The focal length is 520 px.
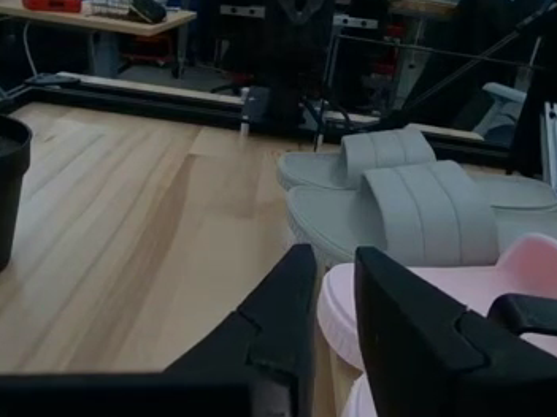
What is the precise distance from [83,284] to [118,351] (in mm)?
78

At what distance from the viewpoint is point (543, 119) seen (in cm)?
71.4

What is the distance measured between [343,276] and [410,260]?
62mm

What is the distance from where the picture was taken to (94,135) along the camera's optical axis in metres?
0.66

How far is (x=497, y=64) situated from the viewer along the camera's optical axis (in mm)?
705

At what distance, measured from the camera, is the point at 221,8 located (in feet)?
1.78

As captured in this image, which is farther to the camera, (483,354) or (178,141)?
(178,141)

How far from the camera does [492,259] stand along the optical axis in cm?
34.3

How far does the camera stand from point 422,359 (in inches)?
2.65

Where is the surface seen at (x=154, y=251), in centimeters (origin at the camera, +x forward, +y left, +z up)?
(43.6, 10.4, -3.6)

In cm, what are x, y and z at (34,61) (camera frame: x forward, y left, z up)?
(236.0, 113.0, 68.3)

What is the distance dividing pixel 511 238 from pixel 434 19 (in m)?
2.29

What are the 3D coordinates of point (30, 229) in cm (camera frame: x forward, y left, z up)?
(44.2, 21.1, -1.7)

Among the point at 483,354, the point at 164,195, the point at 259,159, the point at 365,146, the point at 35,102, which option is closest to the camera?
the point at 483,354

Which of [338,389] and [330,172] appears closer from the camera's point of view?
[338,389]

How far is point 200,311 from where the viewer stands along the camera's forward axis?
373 millimetres

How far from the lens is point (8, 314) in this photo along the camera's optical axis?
34.5 centimetres

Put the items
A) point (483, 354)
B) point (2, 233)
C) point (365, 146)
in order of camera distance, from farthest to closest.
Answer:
point (365, 146) → point (2, 233) → point (483, 354)

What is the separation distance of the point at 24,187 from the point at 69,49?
6.991 feet

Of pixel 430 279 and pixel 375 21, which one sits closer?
pixel 430 279

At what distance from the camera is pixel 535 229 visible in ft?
1.30

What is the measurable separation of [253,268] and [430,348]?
37.2cm

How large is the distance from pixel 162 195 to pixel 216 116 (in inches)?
10.05
